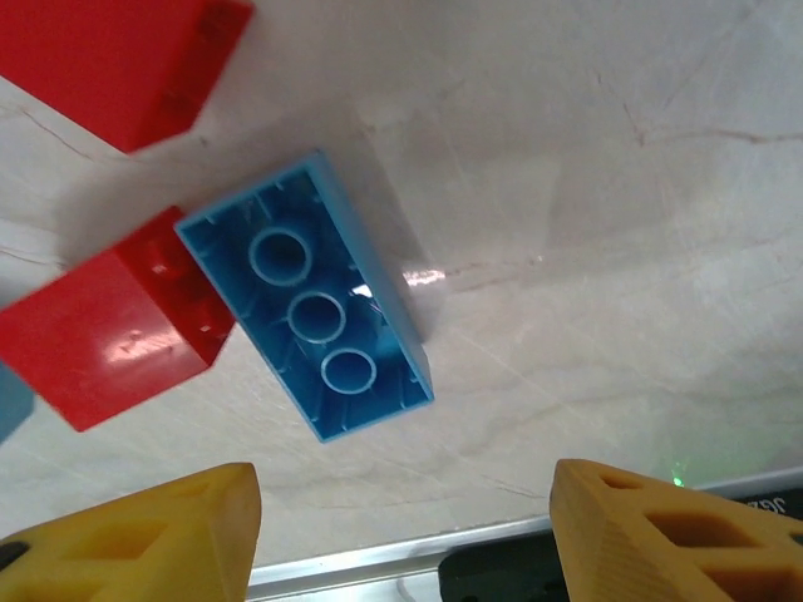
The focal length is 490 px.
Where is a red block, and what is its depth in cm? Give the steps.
Pixel: (107, 320)
Edge pixels: (79, 266), (157, 394)
Apparent size = √((157 − 79)² + (394 − 266)²) = 150 px
Real size ≈ 3.1 cm
Distance from the camera = focal length × real size / apparent size = 490 × 3.1 / 150 = 10.1 cm
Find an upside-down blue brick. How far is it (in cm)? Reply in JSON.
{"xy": [308, 315], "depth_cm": 11.3}
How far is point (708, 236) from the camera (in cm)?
12.9
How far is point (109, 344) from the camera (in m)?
0.102
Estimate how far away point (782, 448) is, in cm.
16.3
